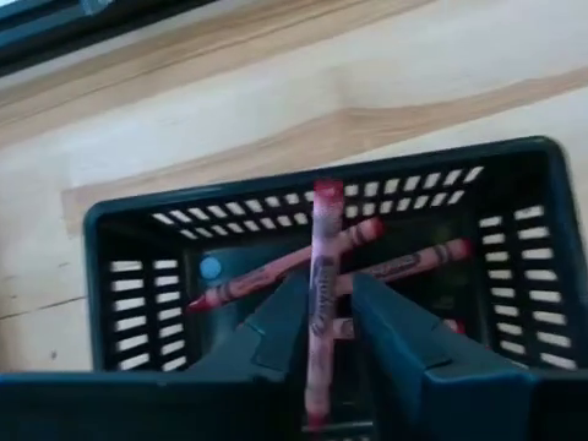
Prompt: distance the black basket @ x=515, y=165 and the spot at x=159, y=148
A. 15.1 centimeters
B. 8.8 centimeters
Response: A

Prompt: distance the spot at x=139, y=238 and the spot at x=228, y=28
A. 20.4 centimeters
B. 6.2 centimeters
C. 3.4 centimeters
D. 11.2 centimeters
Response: D

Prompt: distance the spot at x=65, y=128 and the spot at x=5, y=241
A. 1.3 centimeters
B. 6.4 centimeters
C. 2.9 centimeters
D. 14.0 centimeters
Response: B

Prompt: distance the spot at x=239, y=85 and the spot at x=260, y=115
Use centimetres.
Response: 1.9 centimeters.

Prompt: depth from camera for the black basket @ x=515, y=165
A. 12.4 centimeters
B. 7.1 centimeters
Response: A

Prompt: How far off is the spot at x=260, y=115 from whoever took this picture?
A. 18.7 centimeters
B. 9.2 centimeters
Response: A

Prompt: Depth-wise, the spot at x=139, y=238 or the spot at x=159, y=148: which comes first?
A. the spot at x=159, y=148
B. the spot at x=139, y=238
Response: B

